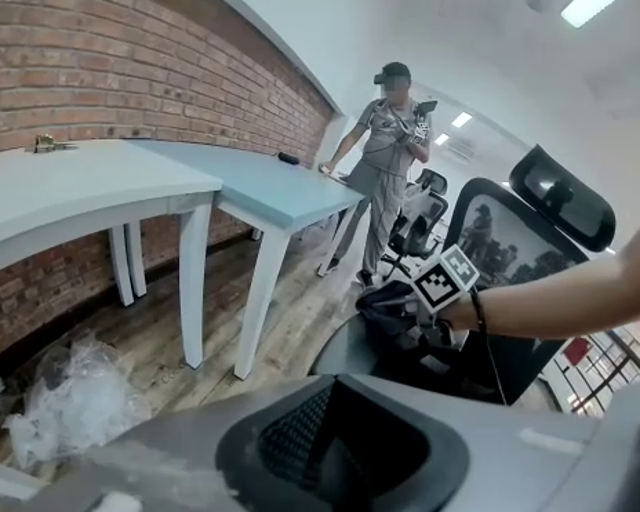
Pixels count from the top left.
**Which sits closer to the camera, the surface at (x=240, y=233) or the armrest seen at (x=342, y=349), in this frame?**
the armrest seen at (x=342, y=349)

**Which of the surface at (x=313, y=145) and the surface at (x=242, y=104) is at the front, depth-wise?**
the surface at (x=242, y=104)

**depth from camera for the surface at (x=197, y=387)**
0.681 meters

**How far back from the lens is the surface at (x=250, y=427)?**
0.056 meters

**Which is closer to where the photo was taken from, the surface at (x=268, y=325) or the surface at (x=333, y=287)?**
the surface at (x=268, y=325)

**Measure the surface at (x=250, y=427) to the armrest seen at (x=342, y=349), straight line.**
0.268 meters

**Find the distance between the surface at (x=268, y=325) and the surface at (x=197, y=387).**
0.495 meters

